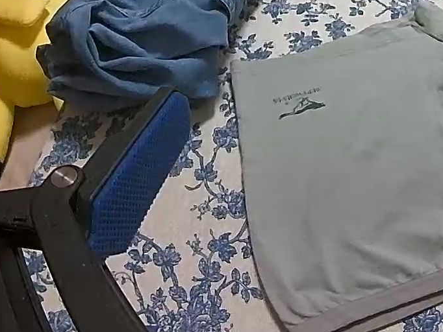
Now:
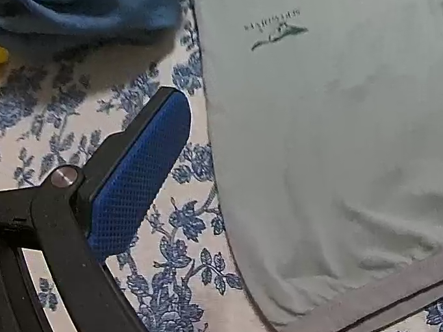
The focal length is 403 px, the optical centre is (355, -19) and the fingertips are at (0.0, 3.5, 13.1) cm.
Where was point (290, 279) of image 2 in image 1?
[302, 291]
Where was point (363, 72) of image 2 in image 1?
[370, 140]
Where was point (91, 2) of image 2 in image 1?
[148, 73]
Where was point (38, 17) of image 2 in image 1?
[102, 80]
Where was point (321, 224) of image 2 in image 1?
[329, 253]
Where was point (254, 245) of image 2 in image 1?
[275, 267]
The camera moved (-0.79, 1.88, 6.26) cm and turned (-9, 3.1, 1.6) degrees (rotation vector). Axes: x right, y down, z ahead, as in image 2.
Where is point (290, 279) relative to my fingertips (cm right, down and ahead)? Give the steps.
Match in image 1: (302, 291)
Lens distortion: too large to triangulate
Estimated depth ≈ 13.7 cm
Right of the camera ≈ -2.8 cm
Down from the camera ≈ 12.9 cm
Offset = (right, down, depth) − fingertips = (-2.8, 12.9, 13.7) − (0.0, 3.5, 13.1) = (-2.8, 9.4, 0.6) cm
Would the fingertips close on that exact spot? no
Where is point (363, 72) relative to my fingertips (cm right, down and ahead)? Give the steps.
Match in image 1: (370, 140)
Lens distortion: too large to triangulate
Estimated depth ≈ 23.9 cm
Right of the camera = (x − centre x) × depth / focal length = (363 − 355) × 23.9 / 403 = 0.5 cm
Down from the camera = (y − centre y) × depth / focal length = (72 − (-19)) × 23.9 / 403 = 5.4 cm
Offset = (right, down, depth) − fingertips = (0.5, 5.4, 23.9) − (0.0, 3.5, 13.1) = (0.5, 1.9, 10.8) cm
Would the fingertips close on that exact spot? no
